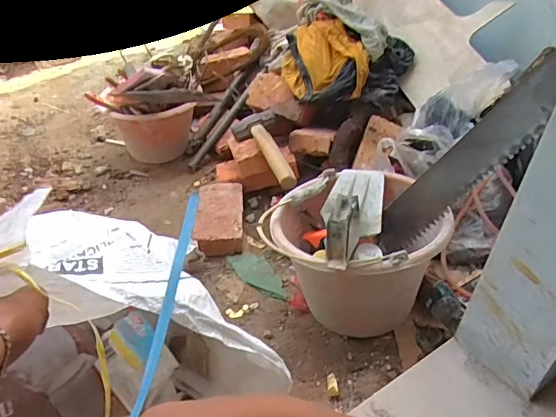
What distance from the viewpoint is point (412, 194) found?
0.73 m

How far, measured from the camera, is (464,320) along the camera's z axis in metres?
0.64

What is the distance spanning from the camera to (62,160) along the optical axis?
1174 millimetres

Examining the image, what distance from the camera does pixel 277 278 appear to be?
0.88 meters

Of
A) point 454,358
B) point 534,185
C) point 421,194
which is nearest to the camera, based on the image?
point 534,185

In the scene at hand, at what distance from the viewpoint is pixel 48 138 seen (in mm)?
1265

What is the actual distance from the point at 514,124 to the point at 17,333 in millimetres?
622

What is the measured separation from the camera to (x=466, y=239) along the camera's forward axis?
0.88m

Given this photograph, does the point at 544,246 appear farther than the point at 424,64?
No

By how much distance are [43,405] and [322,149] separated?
2.546 feet

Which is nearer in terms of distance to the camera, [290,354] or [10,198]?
[290,354]

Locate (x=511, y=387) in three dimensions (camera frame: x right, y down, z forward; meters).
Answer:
(0.306, 0.234, 0.606)

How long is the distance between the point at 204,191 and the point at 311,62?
15.71 inches

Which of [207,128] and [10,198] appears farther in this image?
[207,128]

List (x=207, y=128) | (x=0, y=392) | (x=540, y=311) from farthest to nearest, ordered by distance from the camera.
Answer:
(x=207, y=128)
(x=540, y=311)
(x=0, y=392)

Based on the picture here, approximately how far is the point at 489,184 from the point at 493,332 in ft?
1.29

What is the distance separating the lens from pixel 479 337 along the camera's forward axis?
0.62 metres

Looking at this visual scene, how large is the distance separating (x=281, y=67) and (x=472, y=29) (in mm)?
468

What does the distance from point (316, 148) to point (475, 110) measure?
348mm

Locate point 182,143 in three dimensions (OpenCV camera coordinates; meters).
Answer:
(-0.252, -0.173, 1.223)

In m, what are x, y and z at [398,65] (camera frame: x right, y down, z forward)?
(0.299, -0.354, 1.144)

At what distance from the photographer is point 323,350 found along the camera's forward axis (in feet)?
2.47

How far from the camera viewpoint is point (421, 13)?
1.18 m
